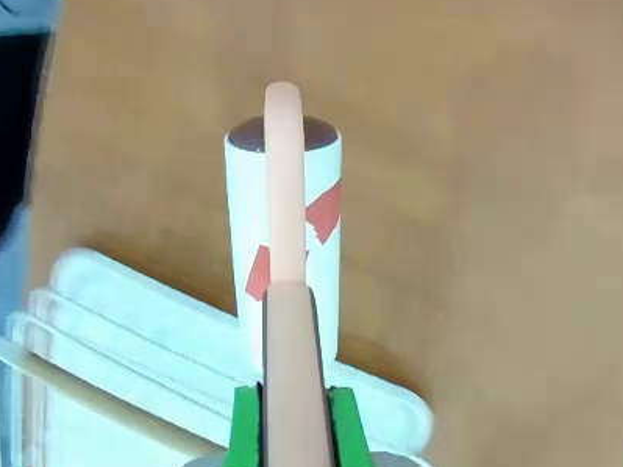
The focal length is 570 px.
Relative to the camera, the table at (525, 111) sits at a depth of 12.2 inches.
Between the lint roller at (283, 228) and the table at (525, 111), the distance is 8.1 inches.
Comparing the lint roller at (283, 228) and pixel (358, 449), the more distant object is the lint roller at (283, 228).
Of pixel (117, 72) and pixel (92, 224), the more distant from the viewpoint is pixel (92, 224).
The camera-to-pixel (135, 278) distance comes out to 15.5 inches.
